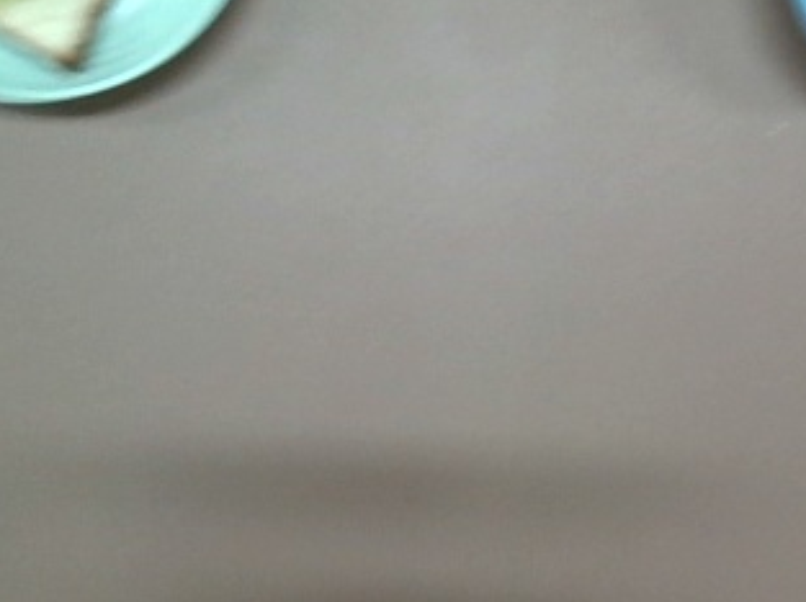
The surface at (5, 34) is 1.6 centimeters above the work surface.
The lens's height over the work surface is 48.4 centimeters.
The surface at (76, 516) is 0.0 centimeters above the work surface.
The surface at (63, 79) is 1.6 centimeters above the work surface.
